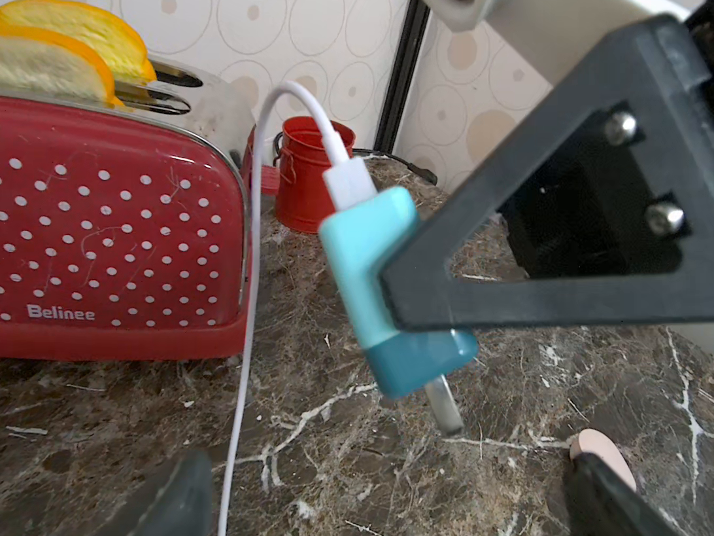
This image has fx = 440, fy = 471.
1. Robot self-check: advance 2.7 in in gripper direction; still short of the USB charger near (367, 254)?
No
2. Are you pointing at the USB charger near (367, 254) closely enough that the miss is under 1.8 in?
Yes
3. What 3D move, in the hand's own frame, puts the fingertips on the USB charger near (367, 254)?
0.2 in left; 1.3 in up; 1.2 in forward
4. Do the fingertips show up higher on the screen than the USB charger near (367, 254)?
No
